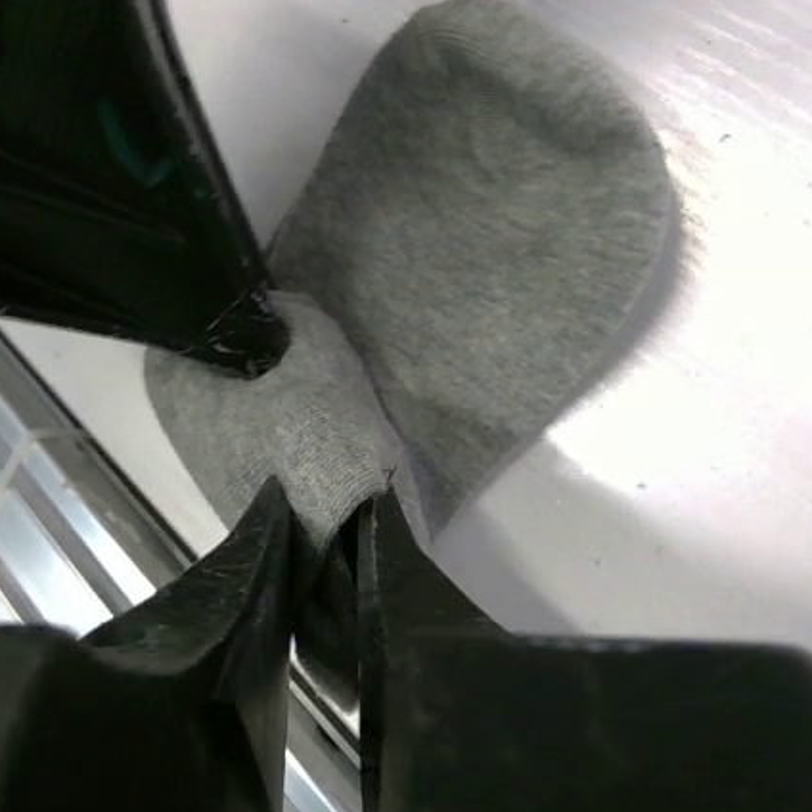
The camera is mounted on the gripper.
Determine the left-right offset of the grey sock seen at (496, 217) from the fingertips.
[1] left 3 cm
[2] right 3 cm
[2] right 3 cm
From this vantage point, how far off is the grey sock seen at (496, 217)?
[1] 16 cm
[2] 8 cm
[1] 16 cm
